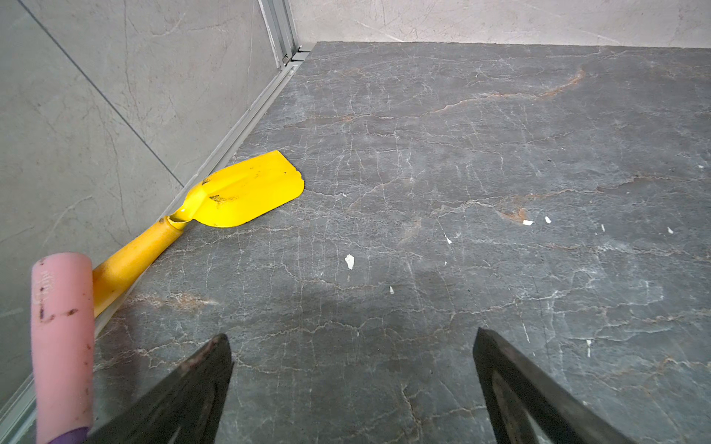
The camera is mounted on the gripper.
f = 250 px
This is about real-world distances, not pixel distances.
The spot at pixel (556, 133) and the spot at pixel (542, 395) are 239 millimeters apart.
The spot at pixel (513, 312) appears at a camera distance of 145 millimeters.
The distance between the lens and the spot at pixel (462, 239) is 174 millimeters.
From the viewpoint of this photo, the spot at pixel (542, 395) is 62 millimeters away.
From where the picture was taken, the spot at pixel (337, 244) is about 181 millimeters away.
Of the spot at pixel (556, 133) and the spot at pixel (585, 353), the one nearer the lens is the spot at pixel (585, 353).
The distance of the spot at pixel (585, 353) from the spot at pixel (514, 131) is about 173 millimeters.
